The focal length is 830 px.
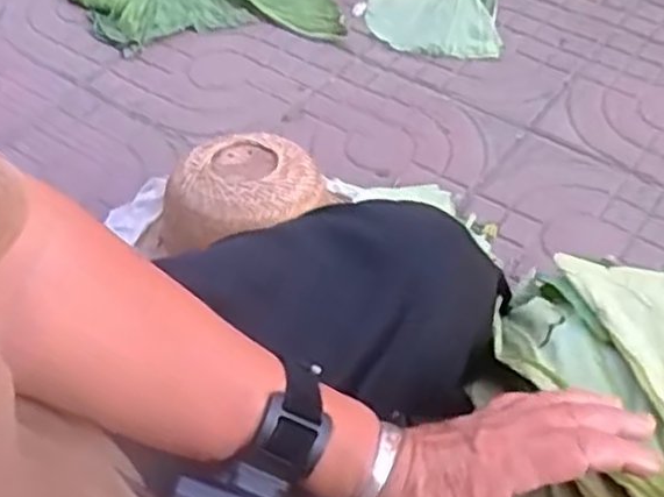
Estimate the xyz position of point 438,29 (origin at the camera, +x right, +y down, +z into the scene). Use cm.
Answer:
(17.3, -35.3, 132.9)

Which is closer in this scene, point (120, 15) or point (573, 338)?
point (573, 338)

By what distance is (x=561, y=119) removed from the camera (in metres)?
1.191

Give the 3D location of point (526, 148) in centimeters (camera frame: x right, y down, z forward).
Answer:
(27.3, -14.1, 116.2)

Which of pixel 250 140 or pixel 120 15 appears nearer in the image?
pixel 250 140

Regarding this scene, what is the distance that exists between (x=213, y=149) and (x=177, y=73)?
17.35 inches

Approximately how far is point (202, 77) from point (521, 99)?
474mm

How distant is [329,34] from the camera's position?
128.3 centimetres

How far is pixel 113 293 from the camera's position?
388 mm

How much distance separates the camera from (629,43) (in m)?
1.290

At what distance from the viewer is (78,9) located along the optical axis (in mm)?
1336

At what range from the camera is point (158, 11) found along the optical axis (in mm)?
1334

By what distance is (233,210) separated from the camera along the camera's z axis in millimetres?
795

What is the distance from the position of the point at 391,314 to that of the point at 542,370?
0.132 metres

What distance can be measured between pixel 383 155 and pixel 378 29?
29.0cm

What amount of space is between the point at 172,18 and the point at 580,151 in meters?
0.678

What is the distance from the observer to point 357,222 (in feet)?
1.685

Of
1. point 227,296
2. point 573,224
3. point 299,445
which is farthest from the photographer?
point 573,224

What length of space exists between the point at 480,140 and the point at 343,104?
0.207 metres

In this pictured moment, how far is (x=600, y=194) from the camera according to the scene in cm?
108.7

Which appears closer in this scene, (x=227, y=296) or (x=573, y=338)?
(x=227, y=296)

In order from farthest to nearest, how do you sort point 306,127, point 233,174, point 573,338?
point 306,127 → point 233,174 → point 573,338

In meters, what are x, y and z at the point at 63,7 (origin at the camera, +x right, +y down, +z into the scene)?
(-0.443, -0.397, 1.344)
